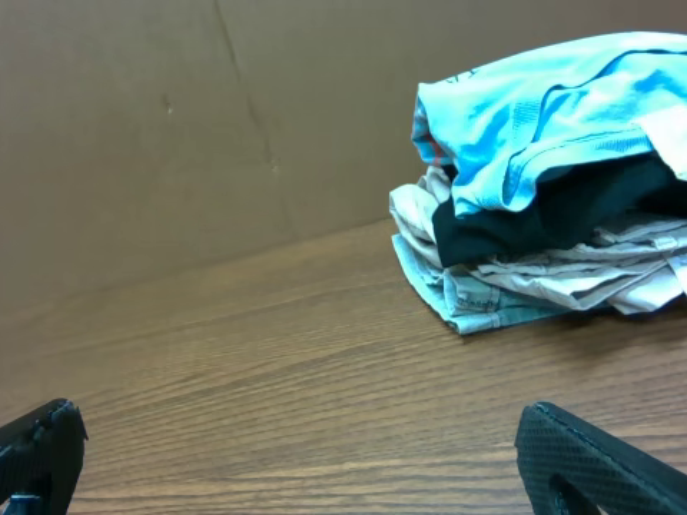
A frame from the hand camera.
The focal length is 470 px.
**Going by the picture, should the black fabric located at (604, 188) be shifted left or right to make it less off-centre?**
left

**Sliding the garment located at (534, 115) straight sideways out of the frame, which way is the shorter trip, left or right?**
right

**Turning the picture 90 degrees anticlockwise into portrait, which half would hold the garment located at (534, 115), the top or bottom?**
top

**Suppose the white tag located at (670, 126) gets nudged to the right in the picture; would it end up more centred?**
no

